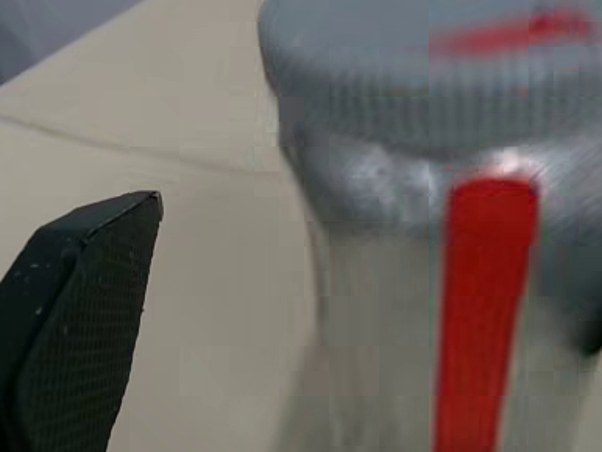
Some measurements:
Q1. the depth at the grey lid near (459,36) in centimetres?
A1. approx. 6.0 centimetres

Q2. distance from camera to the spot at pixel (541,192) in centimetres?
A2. approx. 6.3 centimetres

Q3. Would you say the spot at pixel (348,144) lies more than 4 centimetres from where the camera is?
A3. yes

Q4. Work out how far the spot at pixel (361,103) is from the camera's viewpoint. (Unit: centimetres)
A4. approx. 6.4 centimetres

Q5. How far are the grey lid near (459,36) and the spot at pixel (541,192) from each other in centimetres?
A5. approx. 1.8 centimetres

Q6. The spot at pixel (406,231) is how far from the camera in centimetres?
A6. approx. 6.6 centimetres

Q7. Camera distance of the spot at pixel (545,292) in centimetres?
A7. approx. 7.3 centimetres

